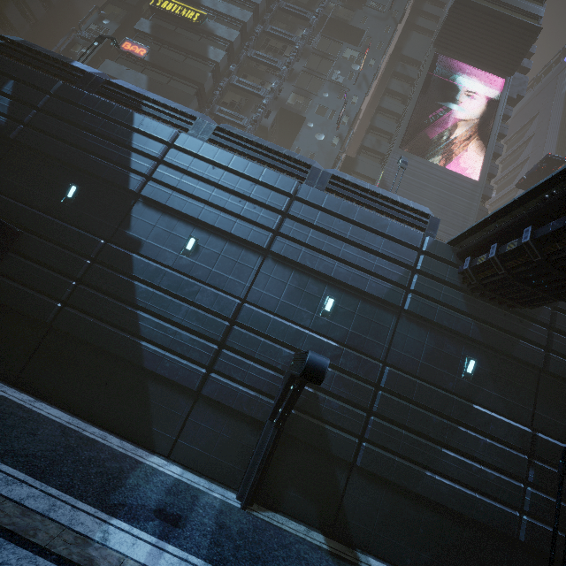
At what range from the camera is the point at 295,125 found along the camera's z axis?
30.8m

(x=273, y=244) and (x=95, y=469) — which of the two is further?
(x=273, y=244)

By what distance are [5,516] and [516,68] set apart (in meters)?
47.9

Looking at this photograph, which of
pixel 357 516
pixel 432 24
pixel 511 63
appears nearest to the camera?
pixel 357 516

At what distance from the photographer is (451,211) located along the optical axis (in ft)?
84.8

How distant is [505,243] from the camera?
1006cm

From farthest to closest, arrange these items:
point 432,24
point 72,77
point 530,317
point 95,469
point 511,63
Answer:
point 432,24
point 511,63
point 72,77
point 530,317
point 95,469

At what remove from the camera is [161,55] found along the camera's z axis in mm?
26250

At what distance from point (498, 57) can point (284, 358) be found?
40.8 m

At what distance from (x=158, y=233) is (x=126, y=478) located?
840 cm

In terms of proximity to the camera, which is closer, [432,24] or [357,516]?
[357,516]

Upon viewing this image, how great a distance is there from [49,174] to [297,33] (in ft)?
111

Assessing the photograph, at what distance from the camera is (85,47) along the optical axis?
91.2 feet

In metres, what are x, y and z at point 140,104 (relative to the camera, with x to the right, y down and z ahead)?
(-6.86, -8.56, 13.60)

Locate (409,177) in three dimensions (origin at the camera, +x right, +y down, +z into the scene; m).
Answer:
(11.89, -9.90, 26.52)

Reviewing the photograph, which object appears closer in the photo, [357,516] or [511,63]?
[357,516]

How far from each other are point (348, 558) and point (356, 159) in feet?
102

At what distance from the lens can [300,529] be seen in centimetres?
898

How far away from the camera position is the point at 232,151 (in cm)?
1334

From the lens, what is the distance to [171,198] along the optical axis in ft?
39.2

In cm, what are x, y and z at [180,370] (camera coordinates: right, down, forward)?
(-367, 313, 1018)

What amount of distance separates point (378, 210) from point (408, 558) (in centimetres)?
1313

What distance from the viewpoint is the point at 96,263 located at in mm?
11195
